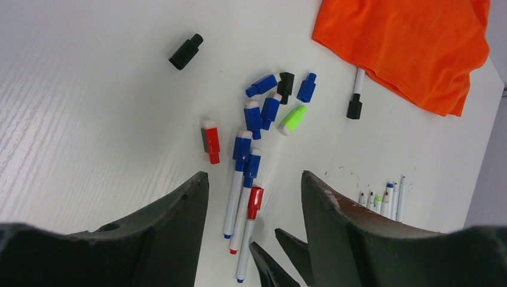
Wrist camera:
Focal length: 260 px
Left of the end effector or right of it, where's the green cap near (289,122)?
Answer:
right
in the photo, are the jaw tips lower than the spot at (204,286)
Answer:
no
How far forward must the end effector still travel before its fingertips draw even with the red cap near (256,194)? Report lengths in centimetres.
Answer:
5.2 centimetres
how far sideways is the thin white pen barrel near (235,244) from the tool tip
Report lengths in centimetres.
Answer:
left: 2.2 centimetres
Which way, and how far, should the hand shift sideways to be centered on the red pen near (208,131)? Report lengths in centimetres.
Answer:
left: 4.2 centimetres
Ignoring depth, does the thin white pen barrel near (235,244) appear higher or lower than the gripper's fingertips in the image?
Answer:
lower
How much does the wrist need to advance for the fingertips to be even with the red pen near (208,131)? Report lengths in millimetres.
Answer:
78 millimetres
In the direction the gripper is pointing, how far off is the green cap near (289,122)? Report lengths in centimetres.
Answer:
11.8 centimetres
